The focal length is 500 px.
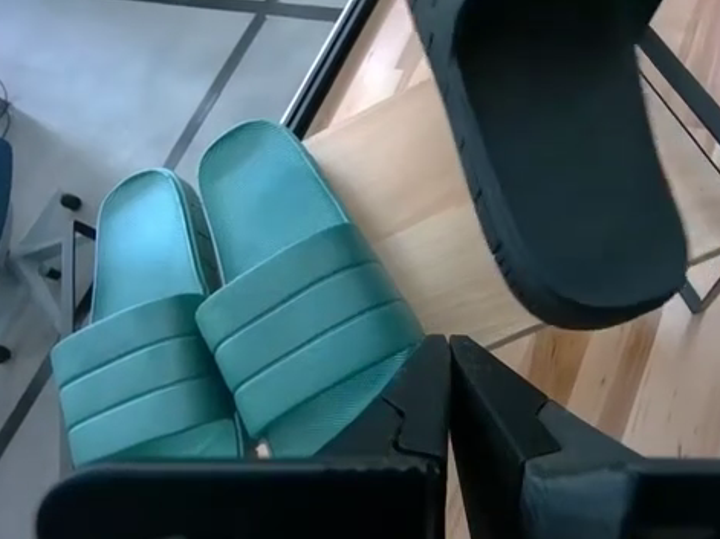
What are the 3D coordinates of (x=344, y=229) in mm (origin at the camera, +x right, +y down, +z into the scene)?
(-7, -21, 265)

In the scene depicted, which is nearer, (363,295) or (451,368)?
(451,368)

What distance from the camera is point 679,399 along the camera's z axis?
0.342 m

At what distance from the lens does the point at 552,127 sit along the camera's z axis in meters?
0.181

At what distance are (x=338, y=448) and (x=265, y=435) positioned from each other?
207 millimetres

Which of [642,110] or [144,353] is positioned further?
[144,353]

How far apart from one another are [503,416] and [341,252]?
0.197 metres

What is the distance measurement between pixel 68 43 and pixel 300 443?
127.16 inches

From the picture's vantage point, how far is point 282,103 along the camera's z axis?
197.0 cm

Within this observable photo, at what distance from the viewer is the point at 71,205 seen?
7.237ft

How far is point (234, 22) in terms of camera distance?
2310 millimetres

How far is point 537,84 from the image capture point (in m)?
0.183

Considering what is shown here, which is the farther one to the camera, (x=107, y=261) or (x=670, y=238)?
(x=107, y=261)

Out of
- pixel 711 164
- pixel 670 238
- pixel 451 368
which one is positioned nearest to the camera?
pixel 451 368

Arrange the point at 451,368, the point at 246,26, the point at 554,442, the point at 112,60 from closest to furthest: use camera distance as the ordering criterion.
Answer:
the point at 554,442 < the point at 451,368 < the point at 246,26 < the point at 112,60

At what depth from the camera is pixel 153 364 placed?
0.280 meters

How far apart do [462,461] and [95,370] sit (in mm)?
264

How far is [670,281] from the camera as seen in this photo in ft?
0.547

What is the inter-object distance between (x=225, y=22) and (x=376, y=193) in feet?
7.746

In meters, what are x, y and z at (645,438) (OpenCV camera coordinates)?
(0.210, 0.125, 0.342)

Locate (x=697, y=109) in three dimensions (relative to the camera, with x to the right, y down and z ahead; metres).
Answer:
(0.168, -0.080, 0.230)

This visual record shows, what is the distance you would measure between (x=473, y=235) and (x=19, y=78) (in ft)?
10.882

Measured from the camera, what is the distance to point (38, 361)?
196.7 centimetres
